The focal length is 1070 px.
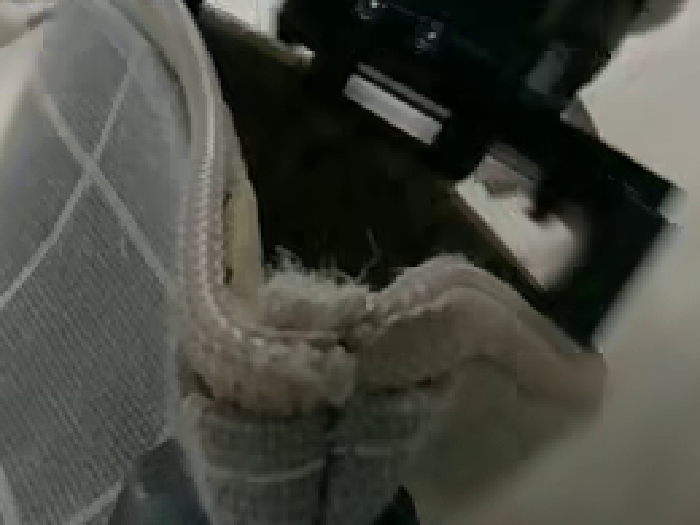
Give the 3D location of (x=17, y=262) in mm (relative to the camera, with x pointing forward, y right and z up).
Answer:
(122, -39, 0)

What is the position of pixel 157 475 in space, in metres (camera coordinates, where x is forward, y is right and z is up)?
(0.079, -0.015, -0.016)

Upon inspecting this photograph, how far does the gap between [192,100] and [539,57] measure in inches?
2.17

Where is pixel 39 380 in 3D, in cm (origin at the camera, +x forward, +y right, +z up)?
(11.1, -3.4, -1.3)

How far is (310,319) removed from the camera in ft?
0.208

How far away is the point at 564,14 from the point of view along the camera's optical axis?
149mm

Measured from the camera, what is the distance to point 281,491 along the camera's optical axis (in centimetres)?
6.3

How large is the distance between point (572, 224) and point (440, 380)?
9.7 cm

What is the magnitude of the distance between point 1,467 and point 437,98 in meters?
0.082

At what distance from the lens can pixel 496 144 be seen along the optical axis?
0.161 meters

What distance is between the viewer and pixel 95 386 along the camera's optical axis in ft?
0.350

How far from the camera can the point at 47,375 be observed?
0.364ft

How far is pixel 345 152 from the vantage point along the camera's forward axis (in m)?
0.168

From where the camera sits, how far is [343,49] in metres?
0.156

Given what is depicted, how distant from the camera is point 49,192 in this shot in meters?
0.125

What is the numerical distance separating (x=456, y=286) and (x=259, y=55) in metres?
0.102
